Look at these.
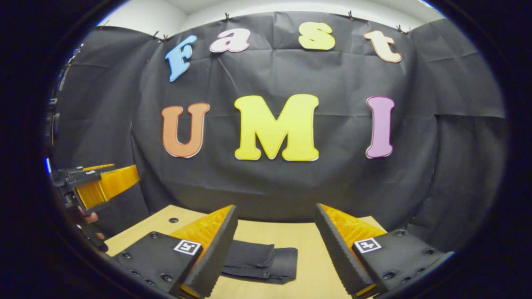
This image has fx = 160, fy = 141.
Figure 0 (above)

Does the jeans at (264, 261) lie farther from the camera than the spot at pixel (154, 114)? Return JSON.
{"value": false}
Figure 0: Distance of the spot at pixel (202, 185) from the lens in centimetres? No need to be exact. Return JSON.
{"value_cm": 68}
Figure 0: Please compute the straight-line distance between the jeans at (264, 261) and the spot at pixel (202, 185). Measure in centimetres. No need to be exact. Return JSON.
{"value_cm": 48}
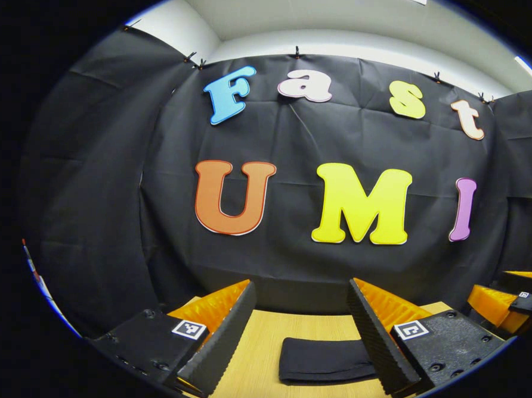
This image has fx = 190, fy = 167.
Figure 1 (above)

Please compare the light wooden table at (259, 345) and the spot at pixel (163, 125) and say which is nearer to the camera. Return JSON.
{"value": "light wooden table at (259, 345)"}
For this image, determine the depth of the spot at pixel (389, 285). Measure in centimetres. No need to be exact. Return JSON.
{"value_cm": 50}
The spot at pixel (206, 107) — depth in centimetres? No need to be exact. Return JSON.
{"value_cm": 71}
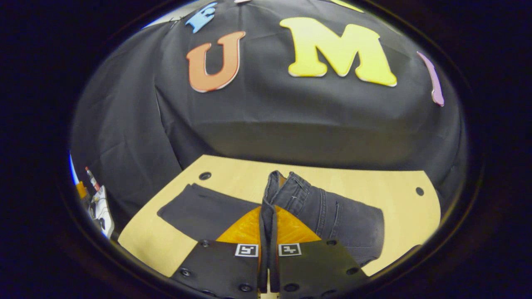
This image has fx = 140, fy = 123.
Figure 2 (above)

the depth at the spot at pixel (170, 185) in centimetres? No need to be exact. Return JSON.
{"value_cm": 41}
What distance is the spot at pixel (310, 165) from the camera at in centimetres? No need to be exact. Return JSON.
{"value_cm": 47}
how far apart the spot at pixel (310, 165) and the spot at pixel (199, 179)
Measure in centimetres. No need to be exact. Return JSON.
{"value_cm": 42}
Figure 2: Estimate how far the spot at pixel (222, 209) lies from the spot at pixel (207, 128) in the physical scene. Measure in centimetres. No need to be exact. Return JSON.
{"value_cm": 37}
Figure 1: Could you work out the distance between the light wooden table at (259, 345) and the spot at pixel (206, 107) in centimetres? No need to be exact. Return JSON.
{"value_cm": 98}
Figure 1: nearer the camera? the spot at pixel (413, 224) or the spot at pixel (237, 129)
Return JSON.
{"value": "spot at pixel (413, 224)"}
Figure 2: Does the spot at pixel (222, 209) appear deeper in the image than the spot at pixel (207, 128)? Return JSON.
{"value": false}
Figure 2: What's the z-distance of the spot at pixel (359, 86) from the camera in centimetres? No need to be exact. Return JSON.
{"value_cm": 27}
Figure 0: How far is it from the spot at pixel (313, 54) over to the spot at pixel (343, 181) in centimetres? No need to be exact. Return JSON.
{"value_cm": 66}
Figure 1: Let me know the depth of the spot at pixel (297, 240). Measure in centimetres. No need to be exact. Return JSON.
{"value_cm": 58}
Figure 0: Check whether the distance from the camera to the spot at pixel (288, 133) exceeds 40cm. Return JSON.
{"value": true}
